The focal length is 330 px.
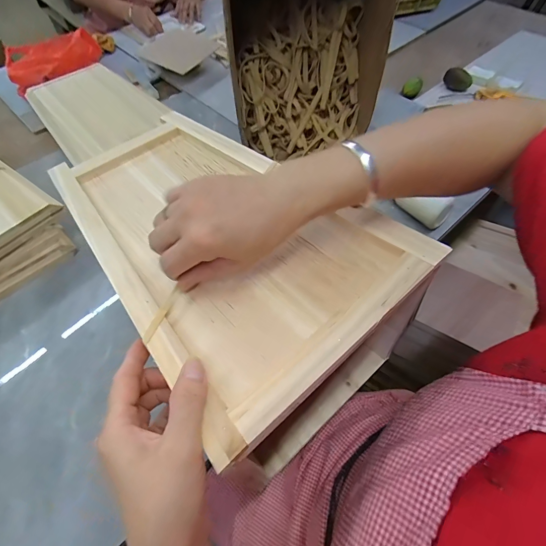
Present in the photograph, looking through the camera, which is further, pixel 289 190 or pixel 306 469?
pixel 306 469

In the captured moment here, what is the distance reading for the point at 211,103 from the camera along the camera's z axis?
0.883m

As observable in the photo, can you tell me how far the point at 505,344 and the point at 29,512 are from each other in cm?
56.8

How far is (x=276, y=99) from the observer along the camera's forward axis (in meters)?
0.694

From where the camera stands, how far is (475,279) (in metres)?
0.692

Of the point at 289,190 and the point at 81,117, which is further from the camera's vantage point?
the point at 81,117

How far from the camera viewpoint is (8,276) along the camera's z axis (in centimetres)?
56.5

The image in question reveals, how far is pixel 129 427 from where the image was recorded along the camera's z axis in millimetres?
221

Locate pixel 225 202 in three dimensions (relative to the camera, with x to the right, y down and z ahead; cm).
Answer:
(-3.7, -5.6, 26.0)

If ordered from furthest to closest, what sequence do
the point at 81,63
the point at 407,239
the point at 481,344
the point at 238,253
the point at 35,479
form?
the point at 81,63
the point at 481,344
the point at 35,479
the point at 407,239
the point at 238,253

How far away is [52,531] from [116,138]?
2.084 ft

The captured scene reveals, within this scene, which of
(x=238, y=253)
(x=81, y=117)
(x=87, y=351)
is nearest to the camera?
(x=238, y=253)

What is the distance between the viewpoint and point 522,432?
7.99 inches

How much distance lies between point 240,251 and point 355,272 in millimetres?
109

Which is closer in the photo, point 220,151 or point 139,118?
point 220,151

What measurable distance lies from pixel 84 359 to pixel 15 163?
0.596m

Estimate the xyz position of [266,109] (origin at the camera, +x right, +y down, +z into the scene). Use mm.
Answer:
(-14, -343, 687)

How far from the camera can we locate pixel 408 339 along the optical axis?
750mm

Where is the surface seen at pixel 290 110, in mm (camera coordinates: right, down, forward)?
(37, -348, 700)

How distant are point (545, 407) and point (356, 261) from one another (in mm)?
166

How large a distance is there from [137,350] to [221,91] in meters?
0.838

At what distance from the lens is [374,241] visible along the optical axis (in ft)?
1.032

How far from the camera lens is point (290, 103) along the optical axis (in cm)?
69.2
